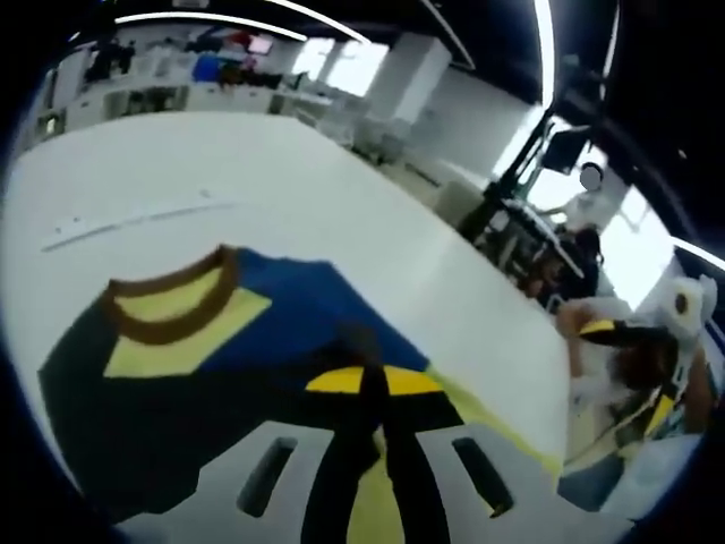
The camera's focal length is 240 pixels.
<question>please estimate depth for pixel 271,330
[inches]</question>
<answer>roughly 6.8 in</answer>
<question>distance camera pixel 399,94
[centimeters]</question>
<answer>roughly 317.6 cm</answer>
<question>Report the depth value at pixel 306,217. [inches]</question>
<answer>roughly 12.6 in</answer>
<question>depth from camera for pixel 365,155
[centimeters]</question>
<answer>roughly 345.3 cm</answer>
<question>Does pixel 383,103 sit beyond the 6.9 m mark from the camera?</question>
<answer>nope</answer>
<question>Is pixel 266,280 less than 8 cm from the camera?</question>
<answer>nope</answer>
